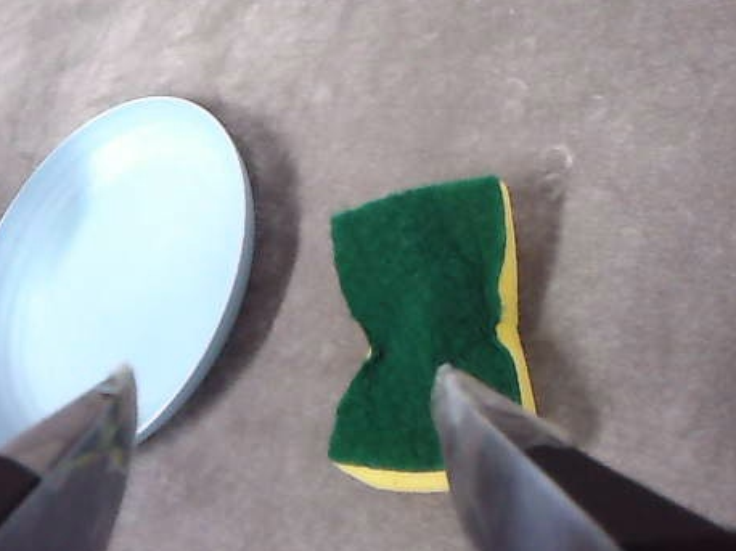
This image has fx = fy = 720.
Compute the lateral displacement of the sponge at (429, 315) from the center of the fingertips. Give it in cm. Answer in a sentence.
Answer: To be in line with the sponge at (429, 315), the fingertips should slide 4.8 centimeters to the right.
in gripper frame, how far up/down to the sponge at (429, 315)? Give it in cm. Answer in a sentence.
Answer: For the arm to point straight at the sponge at (429, 315), its up/down shift in the tool frame is 3.7 centimeters down.
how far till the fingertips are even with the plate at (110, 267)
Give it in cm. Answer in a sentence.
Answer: The approach-axis offset between the TCP and the plate at (110, 267) is 25.6 centimeters.
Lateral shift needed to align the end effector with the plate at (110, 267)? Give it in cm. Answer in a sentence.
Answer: Relative to the jaws, the side-to-side position of the plate at (110, 267) is 9.9 centimeters to the left.
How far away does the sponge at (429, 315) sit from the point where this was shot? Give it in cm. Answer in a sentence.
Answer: The camera sees the sponge at (429, 315) at a depth of 24.5 centimeters.
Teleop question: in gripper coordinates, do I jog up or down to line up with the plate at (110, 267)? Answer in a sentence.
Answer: To aim directly at the plate at (110, 267), the end effector must shift, in its own frame, down.
